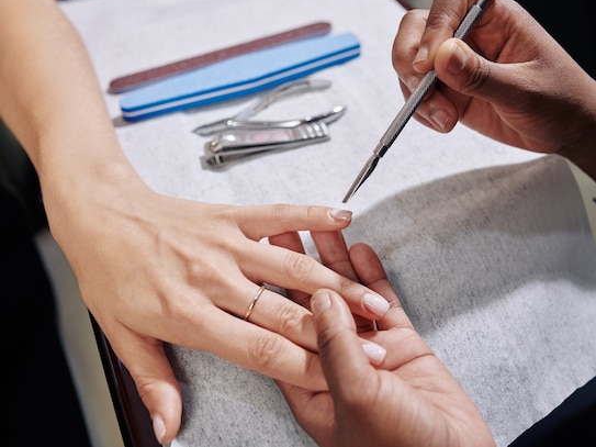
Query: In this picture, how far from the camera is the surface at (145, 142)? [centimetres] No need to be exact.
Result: 50cm
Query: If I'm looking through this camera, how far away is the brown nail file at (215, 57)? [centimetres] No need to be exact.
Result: 54cm
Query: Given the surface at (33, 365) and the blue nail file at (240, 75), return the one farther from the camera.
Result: the surface at (33, 365)
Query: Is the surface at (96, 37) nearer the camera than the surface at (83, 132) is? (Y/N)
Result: N
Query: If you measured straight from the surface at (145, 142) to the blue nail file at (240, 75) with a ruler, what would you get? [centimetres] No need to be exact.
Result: 8cm
